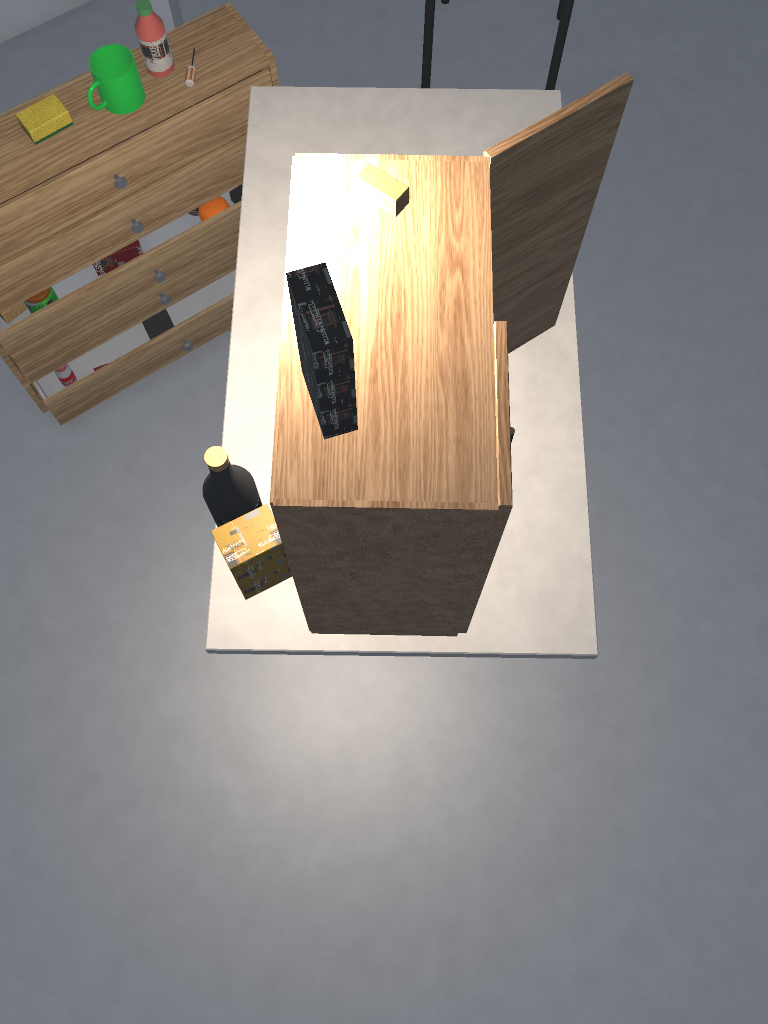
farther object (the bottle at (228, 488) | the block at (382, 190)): bottle
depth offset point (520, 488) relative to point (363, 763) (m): -0.70
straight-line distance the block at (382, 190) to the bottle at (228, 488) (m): 0.47
